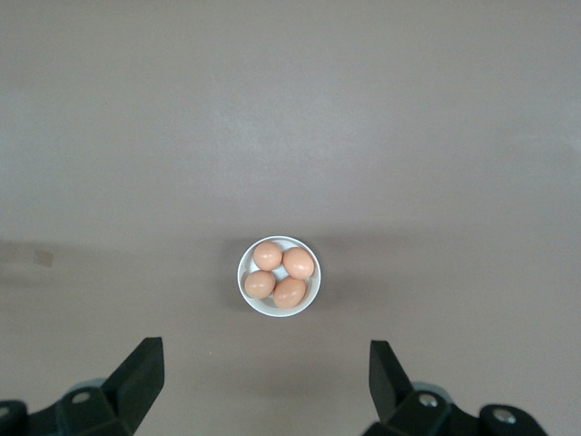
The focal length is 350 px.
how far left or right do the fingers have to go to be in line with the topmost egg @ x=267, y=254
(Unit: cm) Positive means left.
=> 2.2
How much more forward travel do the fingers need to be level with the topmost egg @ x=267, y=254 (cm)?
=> 32.9
